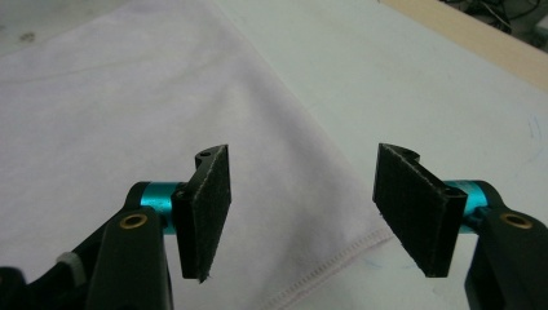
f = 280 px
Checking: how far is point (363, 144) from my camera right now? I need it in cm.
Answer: 21 centimeters.
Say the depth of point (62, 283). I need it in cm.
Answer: 6 centimeters.
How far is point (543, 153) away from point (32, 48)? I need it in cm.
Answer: 48 centimeters.
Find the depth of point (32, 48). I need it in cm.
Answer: 31 centimeters.
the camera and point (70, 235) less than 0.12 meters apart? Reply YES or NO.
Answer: NO.
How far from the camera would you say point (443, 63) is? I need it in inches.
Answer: 10 inches.
